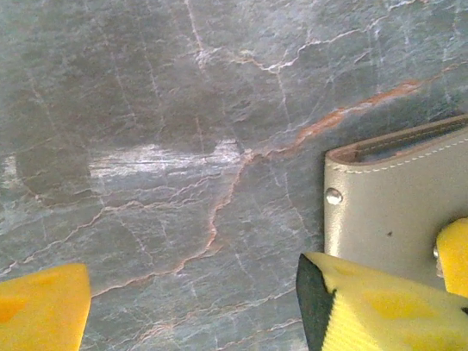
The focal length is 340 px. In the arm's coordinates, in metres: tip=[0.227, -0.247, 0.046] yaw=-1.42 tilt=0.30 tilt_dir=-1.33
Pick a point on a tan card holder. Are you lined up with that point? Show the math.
Tan card holder: pixel (396, 186)
Where the gripper would land: (164, 201)
Offset right in the picture: about 0.084 m
Offset up in the picture: about 0.001 m
Picture right, in the arm's axes = (cos(yaw), sin(yaw)) = (cos(-1.42), sin(-1.42)) = (0.150, -0.989)
Picture up, in the arm's axes = (-sin(yaw), cos(yaw)) = (0.989, 0.150)
Move = offset right * picture right + offset up * picture up = 0.084 * (0.150, -0.989) + 0.001 * (0.989, 0.150) = (0.014, -0.083) m
Target = tip + move = (0.227, -0.247) + (0.014, -0.083) = (0.241, -0.330) m
Distance to move = sqrt(0.014^2 + (-0.083)^2) = 0.084 m
Lined up (within 0.02 m)? 0.084 >= 0.02, so no
